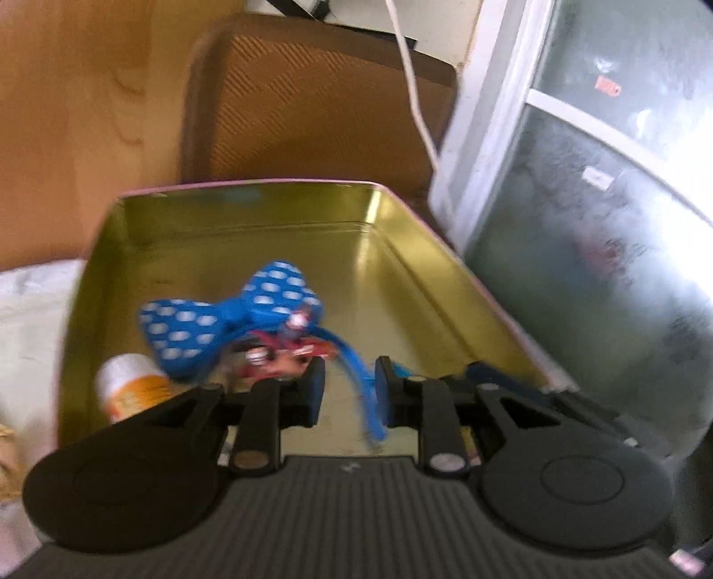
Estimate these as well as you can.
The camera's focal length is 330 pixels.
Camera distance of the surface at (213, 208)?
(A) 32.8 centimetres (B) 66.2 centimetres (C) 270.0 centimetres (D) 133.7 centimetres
(A) 32.8 centimetres
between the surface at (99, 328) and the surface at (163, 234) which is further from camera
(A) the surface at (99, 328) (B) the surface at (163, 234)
(B) the surface at (163, 234)
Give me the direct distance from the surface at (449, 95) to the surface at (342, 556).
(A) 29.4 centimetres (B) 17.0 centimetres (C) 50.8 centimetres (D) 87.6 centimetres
(C) 50.8 centimetres
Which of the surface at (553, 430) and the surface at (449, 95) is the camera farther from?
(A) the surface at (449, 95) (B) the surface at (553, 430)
(A) the surface at (449, 95)
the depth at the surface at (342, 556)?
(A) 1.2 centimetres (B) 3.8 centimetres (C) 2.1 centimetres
(B) 3.8 centimetres
